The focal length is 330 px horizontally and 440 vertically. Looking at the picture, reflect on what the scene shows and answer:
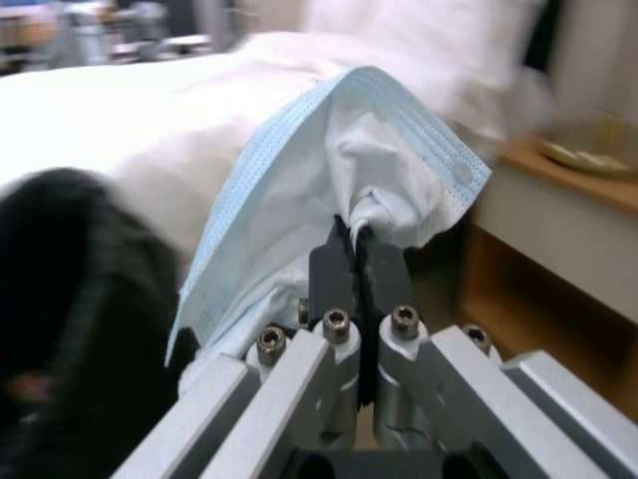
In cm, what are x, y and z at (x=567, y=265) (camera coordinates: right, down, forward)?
(50.4, 4.3, 64.9)

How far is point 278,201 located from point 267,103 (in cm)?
58.5

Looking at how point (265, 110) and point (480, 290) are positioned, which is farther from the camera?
point (480, 290)

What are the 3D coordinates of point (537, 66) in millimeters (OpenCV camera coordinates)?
(662, -385, 971)

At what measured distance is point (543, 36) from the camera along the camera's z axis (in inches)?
37.05

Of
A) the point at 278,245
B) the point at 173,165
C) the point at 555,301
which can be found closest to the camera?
the point at 278,245

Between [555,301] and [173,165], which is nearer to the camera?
[173,165]

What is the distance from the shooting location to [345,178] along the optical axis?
0.14 metres

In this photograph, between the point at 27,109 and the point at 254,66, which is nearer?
the point at 27,109

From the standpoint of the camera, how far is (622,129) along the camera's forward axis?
69.4 cm

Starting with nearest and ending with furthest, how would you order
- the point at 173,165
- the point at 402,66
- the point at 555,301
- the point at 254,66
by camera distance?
1. the point at 173,165
2. the point at 402,66
3. the point at 555,301
4. the point at 254,66

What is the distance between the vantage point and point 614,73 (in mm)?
838

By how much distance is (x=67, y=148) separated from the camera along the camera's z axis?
537mm

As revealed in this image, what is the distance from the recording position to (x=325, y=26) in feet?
5.01

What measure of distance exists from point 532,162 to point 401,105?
26.86 inches

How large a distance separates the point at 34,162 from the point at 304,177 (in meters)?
0.56

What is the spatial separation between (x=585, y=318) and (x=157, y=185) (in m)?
1.07

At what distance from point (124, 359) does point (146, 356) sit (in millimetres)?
21

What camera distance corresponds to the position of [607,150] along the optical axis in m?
0.63

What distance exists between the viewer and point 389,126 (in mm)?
147

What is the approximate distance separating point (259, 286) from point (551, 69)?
3.843ft

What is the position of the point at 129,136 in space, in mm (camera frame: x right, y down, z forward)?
(-338, -135, 576)

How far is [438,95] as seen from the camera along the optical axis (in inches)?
25.58
